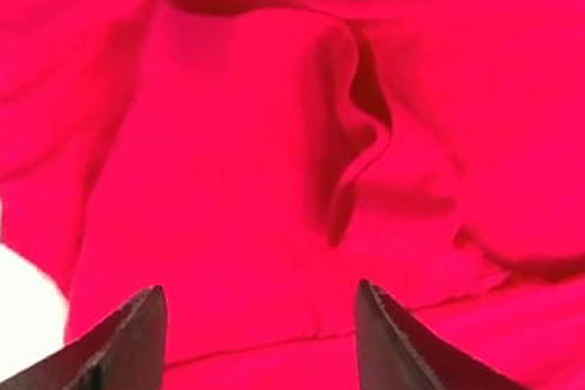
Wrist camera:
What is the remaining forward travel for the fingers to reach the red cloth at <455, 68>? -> 11.1 centimetres.
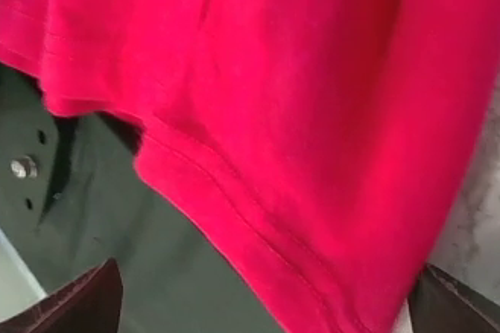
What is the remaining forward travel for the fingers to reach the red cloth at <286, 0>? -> 3.5 centimetres.
